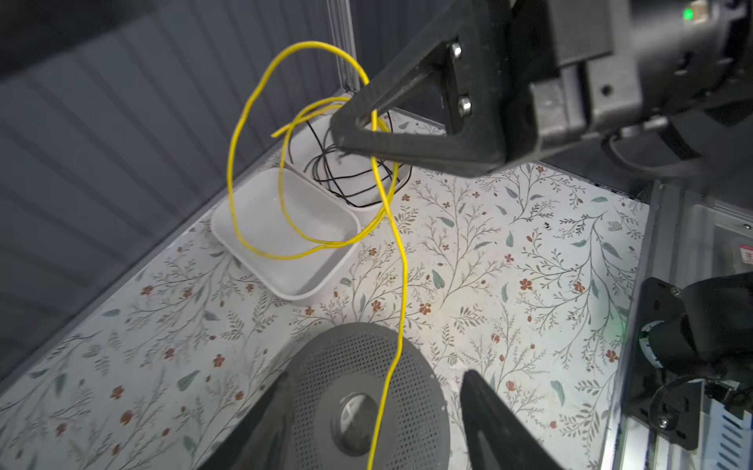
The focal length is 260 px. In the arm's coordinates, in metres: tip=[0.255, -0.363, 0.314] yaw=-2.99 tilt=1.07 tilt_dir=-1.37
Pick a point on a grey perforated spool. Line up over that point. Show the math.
Grey perforated spool: pixel (341, 366)
Going straight down, the gripper lands at: (393, 417)
Offset right in the picture ≈ -0.058 m
Offset up in the picture ≈ 0.048 m
Picture right, in the arm's axes = (cos(yaw), sin(yaw)) = (cos(-2.99), sin(-2.99)) = (-0.989, -0.151)
Picture up, in the arm's axes = (-sin(yaw), cos(yaw)) = (0.151, -0.989)
Move = offset right * picture right + offset up * picture up = -0.058 * (-0.989, -0.151) + 0.048 * (0.151, -0.989) = (0.065, -0.039) m
Target = tip + move = (0.255, -0.363) + (0.065, -0.039) = (0.320, -0.402) m
Length of the move = sqrt(0.065^2 + (-0.039)^2) = 0.076 m
Lined up before the move (within 0.02 m)? 0.076 >= 0.02, so no
